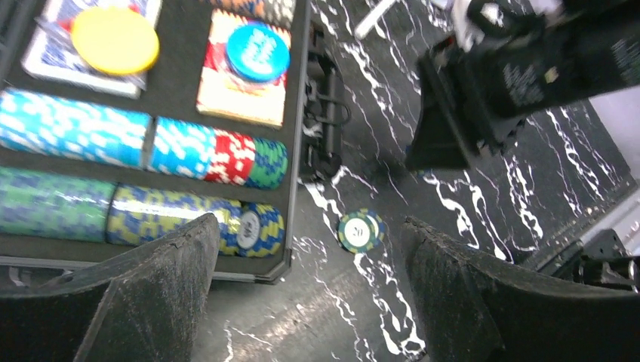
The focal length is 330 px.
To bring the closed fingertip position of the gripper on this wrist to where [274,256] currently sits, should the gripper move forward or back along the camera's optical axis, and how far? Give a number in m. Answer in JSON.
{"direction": "forward", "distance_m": 0.092}

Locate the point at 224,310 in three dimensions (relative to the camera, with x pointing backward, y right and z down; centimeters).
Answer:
(-26.5, -7.3, 10.3)

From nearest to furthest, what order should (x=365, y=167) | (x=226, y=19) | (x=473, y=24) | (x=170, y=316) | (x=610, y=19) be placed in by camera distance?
(x=170, y=316) → (x=610, y=19) → (x=473, y=24) → (x=226, y=19) → (x=365, y=167)

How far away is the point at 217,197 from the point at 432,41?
37.0 cm

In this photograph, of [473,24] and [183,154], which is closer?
[183,154]

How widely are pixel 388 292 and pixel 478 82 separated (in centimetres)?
20.5

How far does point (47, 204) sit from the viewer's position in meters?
0.18

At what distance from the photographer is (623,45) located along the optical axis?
0.576ft

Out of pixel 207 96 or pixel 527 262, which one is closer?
pixel 207 96

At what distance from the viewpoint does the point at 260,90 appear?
0.856ft

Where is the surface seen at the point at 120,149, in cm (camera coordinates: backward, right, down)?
(-20.9, -12.5, -2.2)

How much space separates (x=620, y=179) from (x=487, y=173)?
11.29 inches

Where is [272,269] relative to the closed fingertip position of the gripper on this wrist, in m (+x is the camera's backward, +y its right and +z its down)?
(-0.088, -0.028, 0.044)

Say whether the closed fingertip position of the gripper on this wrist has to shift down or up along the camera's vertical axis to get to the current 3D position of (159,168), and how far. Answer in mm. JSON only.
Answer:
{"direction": "up", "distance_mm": 28}

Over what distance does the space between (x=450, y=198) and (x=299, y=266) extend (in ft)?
0.65

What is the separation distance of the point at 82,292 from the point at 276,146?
0.19m

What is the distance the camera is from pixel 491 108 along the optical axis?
23.7cm

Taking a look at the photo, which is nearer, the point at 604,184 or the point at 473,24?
the point at 473,24

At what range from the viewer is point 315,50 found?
30.5 cm

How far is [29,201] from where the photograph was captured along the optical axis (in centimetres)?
18.2

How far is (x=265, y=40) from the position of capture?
0.26m

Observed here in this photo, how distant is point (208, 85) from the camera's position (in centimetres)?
24.7

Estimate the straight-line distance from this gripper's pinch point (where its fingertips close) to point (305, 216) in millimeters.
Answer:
162

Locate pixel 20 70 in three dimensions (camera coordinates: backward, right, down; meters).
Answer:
(-0.212, -0.192, -0.075)

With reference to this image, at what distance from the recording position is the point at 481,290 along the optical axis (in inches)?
3.07

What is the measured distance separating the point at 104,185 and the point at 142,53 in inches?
3.65

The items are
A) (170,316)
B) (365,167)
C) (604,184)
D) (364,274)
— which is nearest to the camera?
(170,316)
